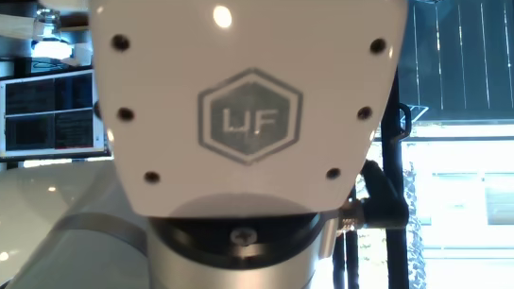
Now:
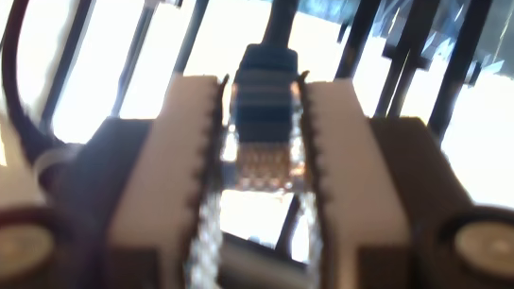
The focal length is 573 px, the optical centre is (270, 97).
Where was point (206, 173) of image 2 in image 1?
on the gripper
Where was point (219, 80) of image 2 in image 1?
moved
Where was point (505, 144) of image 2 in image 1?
[458, 181]
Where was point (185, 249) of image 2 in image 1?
on the gripper
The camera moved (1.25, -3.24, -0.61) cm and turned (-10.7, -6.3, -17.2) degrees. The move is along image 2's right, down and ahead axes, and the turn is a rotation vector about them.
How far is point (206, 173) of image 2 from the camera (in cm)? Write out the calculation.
In image 1: it moves with the camera, so can't triangulate
Depth by eye ≈ 9.0 cm
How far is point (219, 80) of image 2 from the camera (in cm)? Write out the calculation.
In image 1: it moved, so can't triangulate
Depth by eye ≈ 11.5 cm
